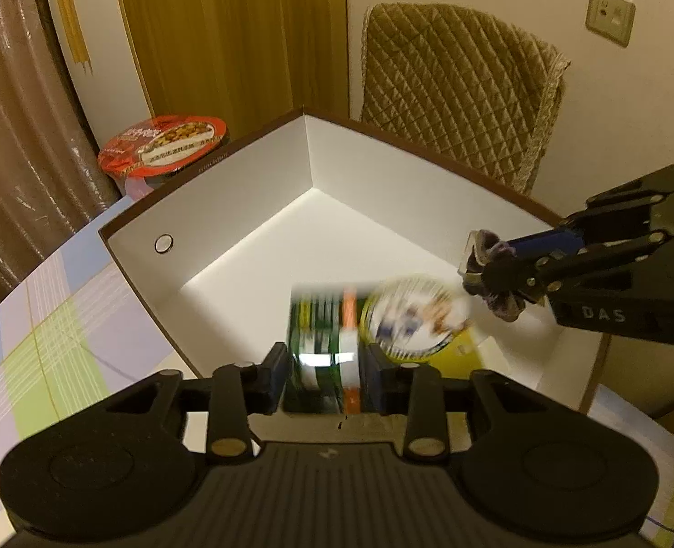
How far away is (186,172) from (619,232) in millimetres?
329

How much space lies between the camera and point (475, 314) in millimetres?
302

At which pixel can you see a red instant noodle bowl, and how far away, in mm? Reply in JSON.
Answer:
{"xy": [167, 146], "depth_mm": 345}

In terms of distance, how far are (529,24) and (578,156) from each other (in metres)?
0.27

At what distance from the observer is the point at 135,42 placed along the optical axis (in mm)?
344

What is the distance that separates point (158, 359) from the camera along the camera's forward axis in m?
0.28

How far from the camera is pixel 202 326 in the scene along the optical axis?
11.96 inches

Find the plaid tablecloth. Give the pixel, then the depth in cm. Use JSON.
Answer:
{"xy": [62, 318], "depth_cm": 30.9}

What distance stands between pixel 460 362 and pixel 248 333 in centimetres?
20.1

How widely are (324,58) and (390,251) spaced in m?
0.57

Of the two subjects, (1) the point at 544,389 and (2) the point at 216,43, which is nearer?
(1) the point at 544,389

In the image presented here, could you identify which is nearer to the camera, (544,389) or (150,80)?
(544,389)

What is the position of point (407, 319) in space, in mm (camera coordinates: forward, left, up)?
(173, -37, -24)

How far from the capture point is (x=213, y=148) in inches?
13.26

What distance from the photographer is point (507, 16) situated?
424 mm

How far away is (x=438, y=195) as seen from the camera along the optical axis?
290 mm

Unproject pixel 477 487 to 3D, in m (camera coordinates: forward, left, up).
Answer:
(0.047, -0.025, -0.037)

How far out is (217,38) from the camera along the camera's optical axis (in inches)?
17.49

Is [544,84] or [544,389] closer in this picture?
[544,389]
